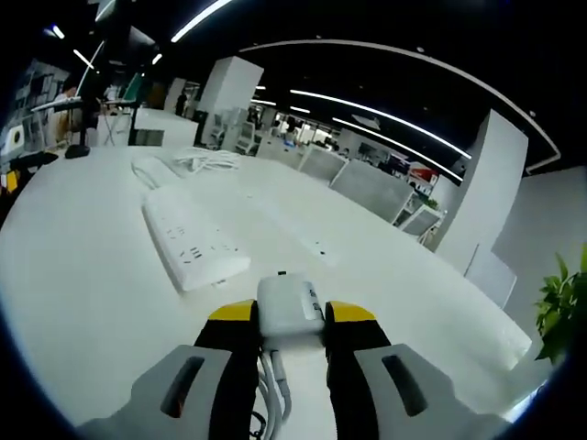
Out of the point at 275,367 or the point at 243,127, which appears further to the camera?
the point at 243,127

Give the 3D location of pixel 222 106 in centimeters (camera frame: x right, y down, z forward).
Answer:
(-171.1, -277.2, 395.7)

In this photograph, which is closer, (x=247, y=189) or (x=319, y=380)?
(x=319, y=380)

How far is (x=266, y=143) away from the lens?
3.016 m

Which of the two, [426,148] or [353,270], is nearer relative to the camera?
[353,270]

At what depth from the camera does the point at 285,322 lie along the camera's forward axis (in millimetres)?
90

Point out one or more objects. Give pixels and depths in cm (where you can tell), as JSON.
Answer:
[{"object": "white counter", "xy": [83, 276]}, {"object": "white charger", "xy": [289, 309], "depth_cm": 9.8}, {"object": "white power strip", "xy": [191, 241], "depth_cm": 20.2}]

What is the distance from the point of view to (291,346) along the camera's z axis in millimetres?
87

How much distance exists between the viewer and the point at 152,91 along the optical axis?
12.215ft

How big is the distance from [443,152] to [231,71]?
18.143ft

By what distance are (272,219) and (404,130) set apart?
4.873 m

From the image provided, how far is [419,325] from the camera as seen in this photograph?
252 millimetres

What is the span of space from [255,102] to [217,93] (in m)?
1.358

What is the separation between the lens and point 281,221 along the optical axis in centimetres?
41.5

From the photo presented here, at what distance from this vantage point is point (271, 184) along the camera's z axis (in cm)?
63.1

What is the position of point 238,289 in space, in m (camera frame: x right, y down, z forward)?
(-0.064, 0.083, 0.216)

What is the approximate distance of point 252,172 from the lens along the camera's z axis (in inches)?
26.77

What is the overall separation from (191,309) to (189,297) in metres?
0.016
